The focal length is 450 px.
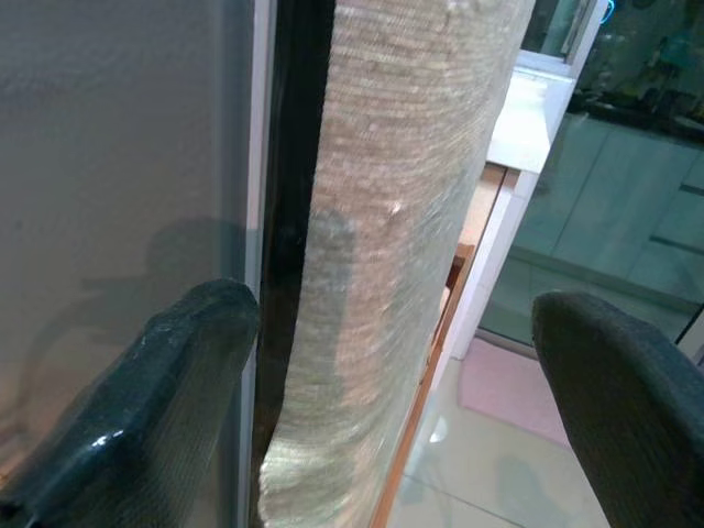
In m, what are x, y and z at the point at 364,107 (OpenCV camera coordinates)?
(0.003, -0.035, 0.094)

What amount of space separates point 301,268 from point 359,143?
0.035m

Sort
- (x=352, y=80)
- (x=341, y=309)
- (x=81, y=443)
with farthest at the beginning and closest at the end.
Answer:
(x=341, y=309), (x=352, y=80), (x=81, y=443)

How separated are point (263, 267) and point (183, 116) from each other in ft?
0.133

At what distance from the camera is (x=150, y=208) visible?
0.377ft

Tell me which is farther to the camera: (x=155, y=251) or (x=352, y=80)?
(x=155, y=251)

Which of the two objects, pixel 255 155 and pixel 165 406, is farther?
pixel 255 155

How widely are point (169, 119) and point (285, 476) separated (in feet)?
0.401

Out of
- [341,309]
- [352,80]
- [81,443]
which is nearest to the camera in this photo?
[81,443]

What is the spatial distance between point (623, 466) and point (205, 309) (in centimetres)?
7.4

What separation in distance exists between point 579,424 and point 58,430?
85mm

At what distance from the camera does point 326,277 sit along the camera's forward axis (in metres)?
0.115

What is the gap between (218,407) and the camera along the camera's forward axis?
0.276ft

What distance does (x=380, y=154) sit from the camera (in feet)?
0.333

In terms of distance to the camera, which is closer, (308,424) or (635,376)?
(635,376)

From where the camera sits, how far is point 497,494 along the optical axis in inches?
38.44

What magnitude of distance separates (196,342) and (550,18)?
1.123m

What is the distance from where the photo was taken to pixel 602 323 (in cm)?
7.9

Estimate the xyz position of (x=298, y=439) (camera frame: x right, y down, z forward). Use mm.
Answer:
(-17, 56, 149)

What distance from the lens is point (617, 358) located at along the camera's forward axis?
0.236 feet

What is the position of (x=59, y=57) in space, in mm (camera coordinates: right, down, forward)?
(-64, -47, 98)

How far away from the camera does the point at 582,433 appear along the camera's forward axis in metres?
0.083

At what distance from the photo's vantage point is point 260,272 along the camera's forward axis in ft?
0.379
